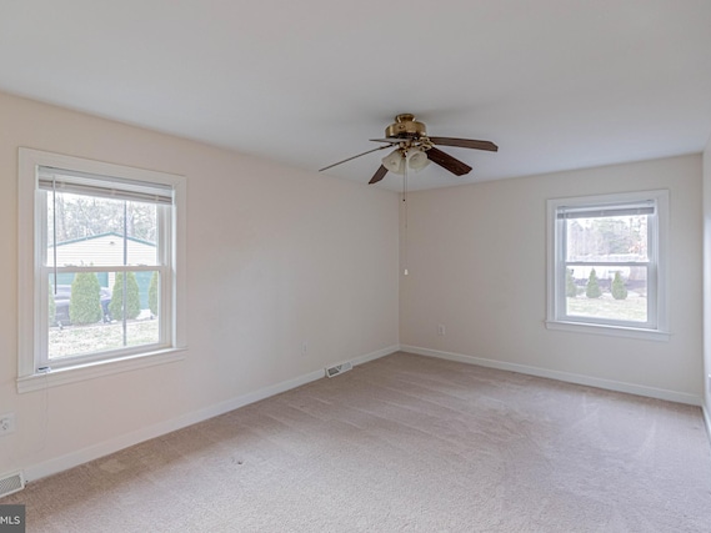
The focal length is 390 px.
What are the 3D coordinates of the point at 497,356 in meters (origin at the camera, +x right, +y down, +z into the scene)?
(1.73, 1.10, 4.85)

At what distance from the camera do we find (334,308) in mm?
4622

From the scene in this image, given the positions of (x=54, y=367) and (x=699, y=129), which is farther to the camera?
(x=699, y=129)

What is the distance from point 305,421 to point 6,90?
3.00 metres

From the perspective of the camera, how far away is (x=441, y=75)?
2.10 m

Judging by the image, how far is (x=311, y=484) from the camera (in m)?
2.34

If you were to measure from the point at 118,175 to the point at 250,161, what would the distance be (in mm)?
1200

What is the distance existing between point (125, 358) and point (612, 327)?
4496 mm

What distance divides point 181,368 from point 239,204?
1.50m

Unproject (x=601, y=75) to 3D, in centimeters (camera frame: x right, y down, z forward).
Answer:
(130, -101, 213)

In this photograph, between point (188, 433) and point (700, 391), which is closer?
point (188, 433)

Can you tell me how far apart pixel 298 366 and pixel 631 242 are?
143 inches

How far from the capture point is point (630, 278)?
13.4 ft

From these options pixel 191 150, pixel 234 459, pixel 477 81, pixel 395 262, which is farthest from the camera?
pixel 395 262

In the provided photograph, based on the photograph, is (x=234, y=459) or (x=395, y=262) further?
(x=395, y=262)

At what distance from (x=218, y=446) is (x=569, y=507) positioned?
2.24 metres

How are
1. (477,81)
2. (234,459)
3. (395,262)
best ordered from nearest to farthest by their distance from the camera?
(477,81)
(234,459)
(395,262)

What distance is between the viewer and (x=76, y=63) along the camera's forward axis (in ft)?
6.17

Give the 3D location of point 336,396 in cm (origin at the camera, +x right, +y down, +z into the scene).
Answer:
(-19, 128, 383)

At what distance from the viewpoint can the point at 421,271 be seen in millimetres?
5448

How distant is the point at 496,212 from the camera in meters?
4.80

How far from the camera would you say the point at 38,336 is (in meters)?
2.36

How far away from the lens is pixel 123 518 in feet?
6.55
